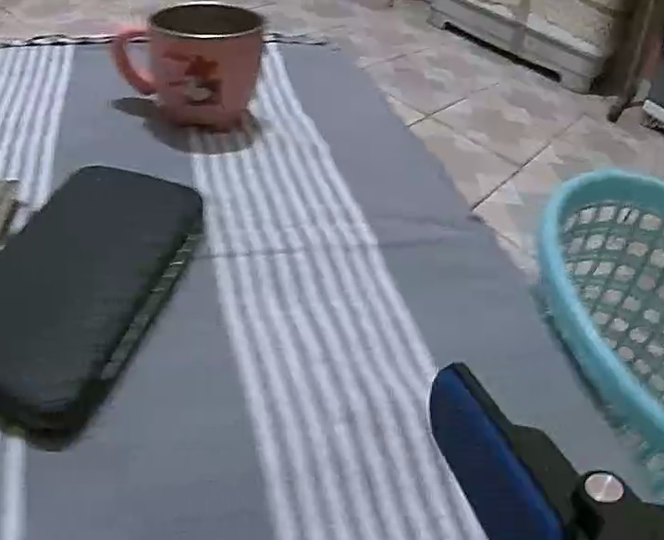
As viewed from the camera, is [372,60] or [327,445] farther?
[372,60]

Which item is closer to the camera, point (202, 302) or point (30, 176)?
point (202, 302)

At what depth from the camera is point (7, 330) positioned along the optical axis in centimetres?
20.1

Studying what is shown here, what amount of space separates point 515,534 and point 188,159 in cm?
30.2

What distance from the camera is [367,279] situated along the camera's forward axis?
0.29 meters

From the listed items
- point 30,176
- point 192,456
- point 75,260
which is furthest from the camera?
point 30,176

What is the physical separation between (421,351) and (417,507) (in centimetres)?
7.8

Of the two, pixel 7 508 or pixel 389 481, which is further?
pixel 389 481

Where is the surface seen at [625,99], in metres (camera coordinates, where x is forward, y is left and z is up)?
(1.878, -1.138, 0.585)

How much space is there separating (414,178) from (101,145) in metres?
0.20

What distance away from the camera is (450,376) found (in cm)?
10.9

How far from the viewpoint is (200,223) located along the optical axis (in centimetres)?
28.5

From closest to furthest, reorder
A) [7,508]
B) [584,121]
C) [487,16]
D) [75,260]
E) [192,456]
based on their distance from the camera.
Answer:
[7,508] → [192,456] → [75,260] → [584,121] → [487,16]

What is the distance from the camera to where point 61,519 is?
16.7 cm

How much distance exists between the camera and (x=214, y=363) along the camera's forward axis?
0.23 metres

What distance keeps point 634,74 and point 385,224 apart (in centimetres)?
208.4

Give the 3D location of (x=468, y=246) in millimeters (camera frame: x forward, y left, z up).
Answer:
(322, -79, 12)

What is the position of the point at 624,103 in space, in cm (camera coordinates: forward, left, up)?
(186.9, -112.6, 56.8)

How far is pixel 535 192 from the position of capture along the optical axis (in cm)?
133.6

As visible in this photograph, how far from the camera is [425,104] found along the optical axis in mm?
1580

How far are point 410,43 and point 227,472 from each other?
200.3 cm

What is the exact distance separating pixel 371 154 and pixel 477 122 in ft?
4.25

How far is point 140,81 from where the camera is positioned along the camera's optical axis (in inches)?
14.58
